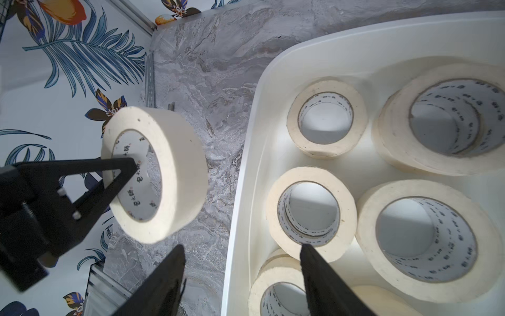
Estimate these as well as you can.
Do you agree or disagree: the gripper isn't to the right of the roll near (144, 125) in the wrist camera image.
disagree
With only the camera's flash lighting them and equally reflective surfaces, which should I tell someone will look dimmer, the roll near (144, 125) or the art tape near (321, 132)?
the art tape
Two claims: the art tape near (321, 132) is to the left of the roll near (144, 125), or the art tape near (321, 132) is to the right of the roll near (144, 125), from the camera's view. Which direction appears in the true claim: right or left?
right
